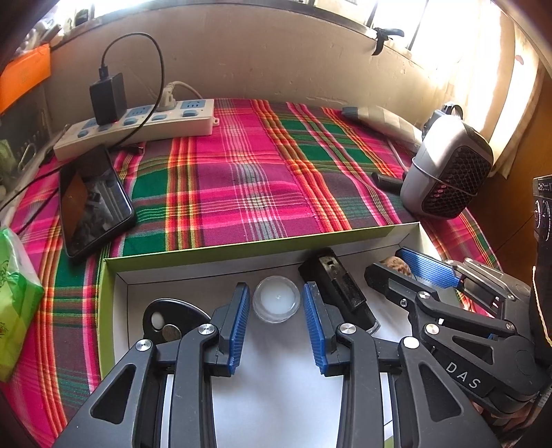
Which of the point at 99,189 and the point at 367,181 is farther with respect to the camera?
the point at 367,181

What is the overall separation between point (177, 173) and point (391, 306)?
0.742 feet

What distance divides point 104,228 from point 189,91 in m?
0.284

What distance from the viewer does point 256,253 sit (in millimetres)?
126

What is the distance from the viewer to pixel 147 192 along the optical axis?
0.168 m

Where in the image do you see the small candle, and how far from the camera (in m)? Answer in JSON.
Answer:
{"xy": [276, 298], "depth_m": 0.119}

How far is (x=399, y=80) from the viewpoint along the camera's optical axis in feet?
1.178

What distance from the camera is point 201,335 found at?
2.91 inches

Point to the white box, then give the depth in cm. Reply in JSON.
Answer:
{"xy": [114, 310], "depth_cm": 9.1}

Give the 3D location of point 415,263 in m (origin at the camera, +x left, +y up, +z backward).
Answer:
(-0.111, -0.023, -0.141)

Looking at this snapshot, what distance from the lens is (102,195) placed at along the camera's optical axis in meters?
0.146

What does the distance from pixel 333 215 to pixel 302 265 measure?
7.4cm

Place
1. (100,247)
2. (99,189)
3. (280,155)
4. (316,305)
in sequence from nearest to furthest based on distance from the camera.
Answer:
(316,305)
(100,247)
(99,189)
(280,155)

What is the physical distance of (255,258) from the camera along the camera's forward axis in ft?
0.429

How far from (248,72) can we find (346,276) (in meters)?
0.394

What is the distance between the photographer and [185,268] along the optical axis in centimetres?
11.9

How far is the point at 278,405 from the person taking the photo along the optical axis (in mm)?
97

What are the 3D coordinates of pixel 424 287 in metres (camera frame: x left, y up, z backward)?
(-0.088, -0.031, -0.100)

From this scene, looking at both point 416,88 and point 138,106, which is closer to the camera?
point 138,106
